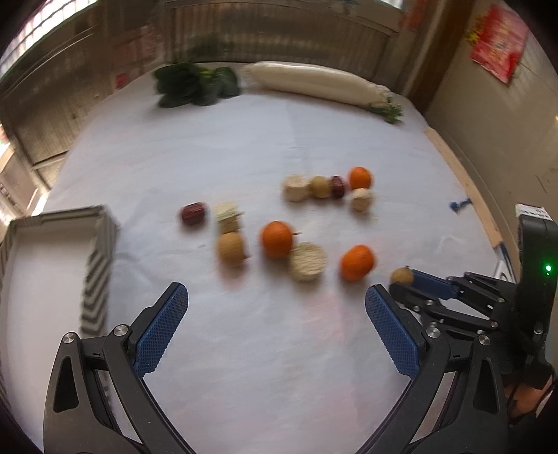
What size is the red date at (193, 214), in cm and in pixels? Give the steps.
True size ≈ 2.4 cm
Edges: (190, 203), (197, 227)
Apparent size = √((197 − 190)² + (227 − 203)²) = 25 px
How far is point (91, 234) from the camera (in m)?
0.169
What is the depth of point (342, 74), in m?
0.329
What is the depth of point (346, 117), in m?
0.347
